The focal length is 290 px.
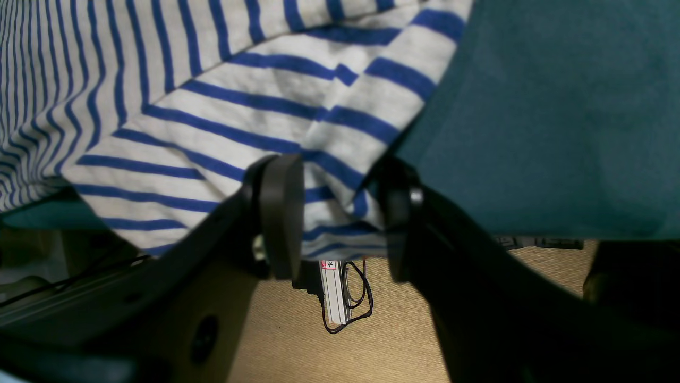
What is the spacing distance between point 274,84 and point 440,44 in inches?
2.61

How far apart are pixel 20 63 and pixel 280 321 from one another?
108.0cm

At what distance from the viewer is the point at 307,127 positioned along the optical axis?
0.122 m

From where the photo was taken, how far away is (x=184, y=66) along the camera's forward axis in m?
0.138

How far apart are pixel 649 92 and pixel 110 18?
8.89 inches

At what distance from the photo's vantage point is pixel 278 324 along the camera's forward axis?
1.100 meters

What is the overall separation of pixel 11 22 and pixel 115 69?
0.100m

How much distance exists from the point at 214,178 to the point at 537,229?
0.446 feet

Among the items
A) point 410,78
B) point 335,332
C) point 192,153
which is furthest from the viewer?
point 335,332

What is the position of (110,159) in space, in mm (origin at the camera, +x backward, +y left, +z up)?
(-158, 126, 18)

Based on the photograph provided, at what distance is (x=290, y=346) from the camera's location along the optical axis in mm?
1091

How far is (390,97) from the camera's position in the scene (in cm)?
10.7

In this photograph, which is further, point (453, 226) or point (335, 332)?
point (335, 332)

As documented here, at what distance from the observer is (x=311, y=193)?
0.360 ft

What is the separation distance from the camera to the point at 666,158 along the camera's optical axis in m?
0.085

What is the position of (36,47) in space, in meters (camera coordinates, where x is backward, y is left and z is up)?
(-0.170, 0.182, 0.086)

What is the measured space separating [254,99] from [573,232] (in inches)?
5.29

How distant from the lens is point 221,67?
0.430 ft

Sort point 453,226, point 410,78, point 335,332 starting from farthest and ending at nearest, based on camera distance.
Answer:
1. point 335,332
2. point 410,78
3. point 453,226

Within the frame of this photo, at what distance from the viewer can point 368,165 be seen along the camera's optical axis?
4.00 inches

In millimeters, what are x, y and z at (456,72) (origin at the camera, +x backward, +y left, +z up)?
(-101, -40, 42)

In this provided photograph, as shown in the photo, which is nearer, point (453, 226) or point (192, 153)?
point (453, 226)
